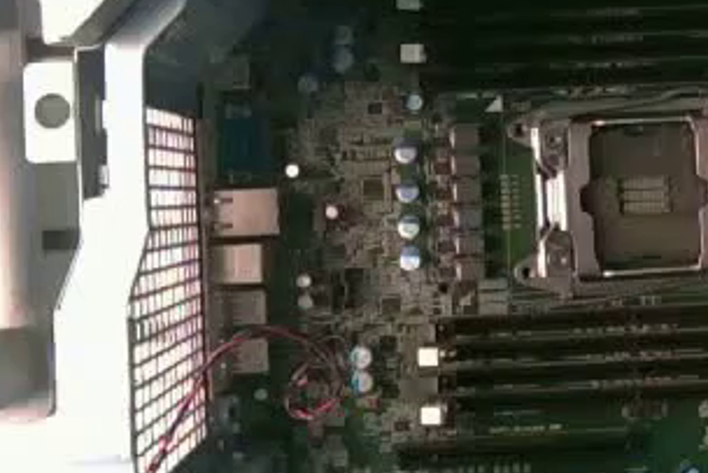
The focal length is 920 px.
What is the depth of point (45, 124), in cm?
22.6
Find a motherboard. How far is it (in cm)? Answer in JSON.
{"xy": [583, 213], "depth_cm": 35.3}
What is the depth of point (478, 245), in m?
0.354
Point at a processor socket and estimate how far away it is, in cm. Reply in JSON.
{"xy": [641, 180], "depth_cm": 36.0}
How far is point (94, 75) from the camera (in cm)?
22.7
